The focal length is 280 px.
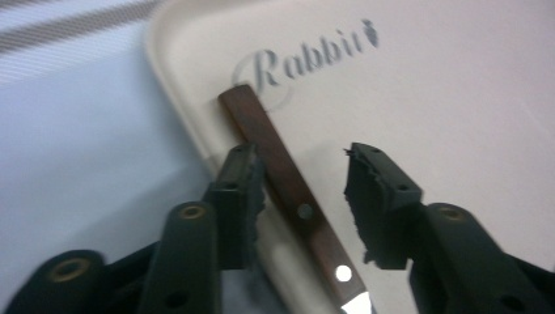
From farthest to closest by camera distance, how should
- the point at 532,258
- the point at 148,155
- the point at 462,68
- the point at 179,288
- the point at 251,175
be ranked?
the point at 462,68
the point at 532,258
the point at 148,155
the point at 251,175
the point at 179,288

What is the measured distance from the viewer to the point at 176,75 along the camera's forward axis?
0.128 meters

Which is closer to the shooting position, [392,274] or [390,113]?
[392,274]

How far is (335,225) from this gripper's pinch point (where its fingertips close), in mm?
31

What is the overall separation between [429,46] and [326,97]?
0.089m

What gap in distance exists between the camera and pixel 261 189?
0.094 metres

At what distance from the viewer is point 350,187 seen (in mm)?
101

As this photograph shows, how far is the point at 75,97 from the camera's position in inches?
4.61

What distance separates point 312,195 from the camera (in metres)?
0.118

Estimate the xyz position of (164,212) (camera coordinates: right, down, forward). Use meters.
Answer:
(-0.044, 0.022, 0.111)

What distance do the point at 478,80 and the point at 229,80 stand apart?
0.525ft

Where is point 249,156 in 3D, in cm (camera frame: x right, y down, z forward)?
(-0.9, 0.0, 9.1)

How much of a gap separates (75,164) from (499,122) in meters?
0.226

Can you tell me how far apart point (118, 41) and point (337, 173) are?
0.119 metres

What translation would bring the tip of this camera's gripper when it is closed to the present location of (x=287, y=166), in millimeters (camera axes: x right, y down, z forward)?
(-7, -3, -9)

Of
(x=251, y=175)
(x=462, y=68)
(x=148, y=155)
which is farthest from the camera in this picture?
(x=462, y=68)

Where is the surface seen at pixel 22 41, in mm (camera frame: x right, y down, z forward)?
(-108, -49, 120)

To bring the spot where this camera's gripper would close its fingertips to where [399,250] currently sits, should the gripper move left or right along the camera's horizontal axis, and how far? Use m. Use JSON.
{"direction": "right", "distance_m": 0.023}

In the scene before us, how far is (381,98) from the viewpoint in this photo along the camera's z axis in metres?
0.155

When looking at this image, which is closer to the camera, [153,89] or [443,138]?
[153,89]

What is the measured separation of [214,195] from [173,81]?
7.2 centimetres

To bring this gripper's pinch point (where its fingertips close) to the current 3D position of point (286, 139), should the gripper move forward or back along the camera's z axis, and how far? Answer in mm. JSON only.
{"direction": "forward", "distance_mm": 20}

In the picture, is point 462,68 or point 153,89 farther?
point 462,68

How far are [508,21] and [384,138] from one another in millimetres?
165

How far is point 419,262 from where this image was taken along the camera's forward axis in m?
0.070

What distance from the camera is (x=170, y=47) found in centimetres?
13.1

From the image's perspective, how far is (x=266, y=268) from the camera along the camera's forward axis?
0.367 feet
